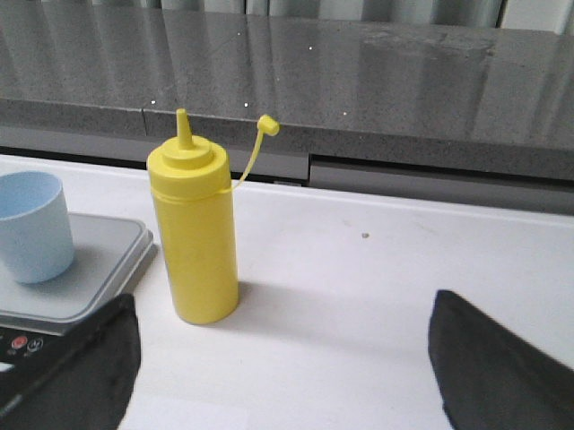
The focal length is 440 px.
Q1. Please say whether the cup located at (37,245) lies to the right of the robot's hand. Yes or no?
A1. no

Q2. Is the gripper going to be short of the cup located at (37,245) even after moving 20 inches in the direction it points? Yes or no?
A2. no

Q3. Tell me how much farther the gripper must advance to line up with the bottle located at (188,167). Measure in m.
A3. 0.214 meters

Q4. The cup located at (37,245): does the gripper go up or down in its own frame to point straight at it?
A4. down

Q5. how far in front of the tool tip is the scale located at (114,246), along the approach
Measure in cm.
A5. 30.4 centimeters

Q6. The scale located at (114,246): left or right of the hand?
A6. left

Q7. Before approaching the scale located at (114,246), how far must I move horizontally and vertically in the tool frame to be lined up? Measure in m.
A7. left by 0.176 meters; down by 0.125 meters

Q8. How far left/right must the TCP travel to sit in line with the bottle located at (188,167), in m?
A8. left by 0.074 meters

